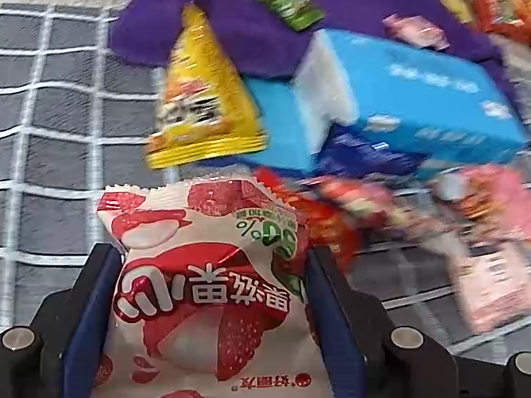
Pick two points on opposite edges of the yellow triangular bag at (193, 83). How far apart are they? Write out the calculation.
Actual size: about 8.1 cm
Edges: (182, 20), (208, 158)
Apparent size = sqrt((208 - 182)^2 + (158 - 20)^2) = 140 px
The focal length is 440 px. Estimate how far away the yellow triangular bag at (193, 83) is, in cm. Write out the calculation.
Depth = focal length * actual size / apparent size = 440 * 8.1 / 140 = 25.5 cm
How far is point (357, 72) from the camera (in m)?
0.252
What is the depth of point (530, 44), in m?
0.578
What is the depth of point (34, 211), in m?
0.205
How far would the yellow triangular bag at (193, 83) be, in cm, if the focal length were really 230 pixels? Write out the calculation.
Depth = focal length * actual size / apparent size = 230 * 8.1 / 140 = 13.3 cm
